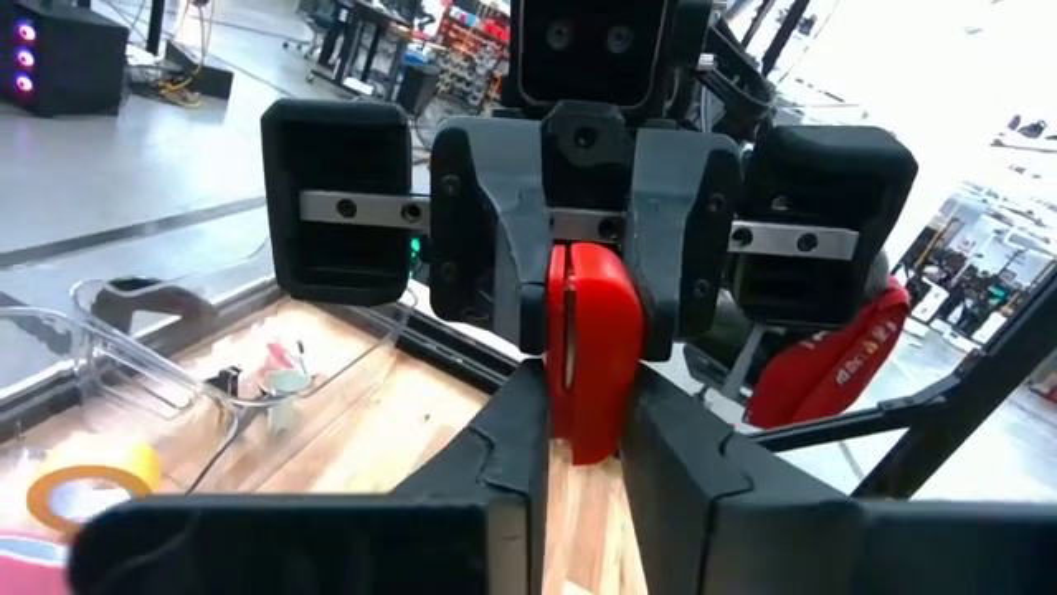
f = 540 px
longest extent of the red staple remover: 0.04 m
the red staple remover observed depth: 0.09 m
